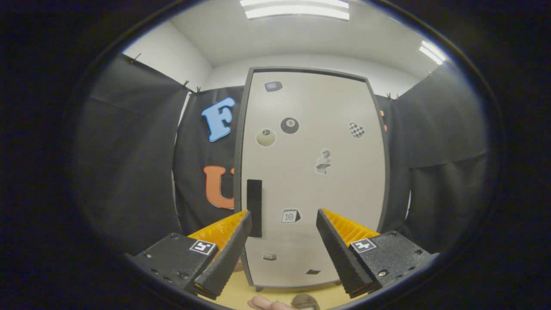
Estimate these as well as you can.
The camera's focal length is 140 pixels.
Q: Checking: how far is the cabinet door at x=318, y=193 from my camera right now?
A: approximately 286 mm
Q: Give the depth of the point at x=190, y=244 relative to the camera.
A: approximately 60 mm
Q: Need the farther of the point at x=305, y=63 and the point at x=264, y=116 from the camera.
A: the point at x=305, y=63
